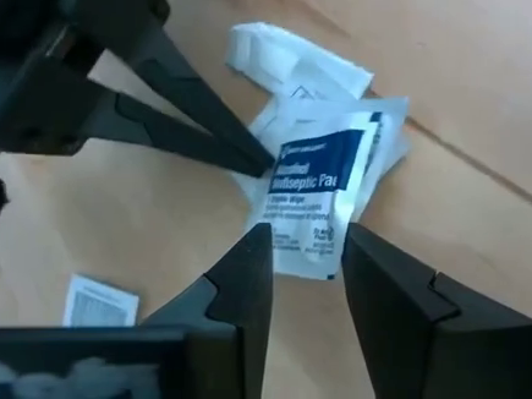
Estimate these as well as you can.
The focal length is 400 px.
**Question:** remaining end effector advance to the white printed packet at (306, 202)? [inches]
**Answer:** 0.6

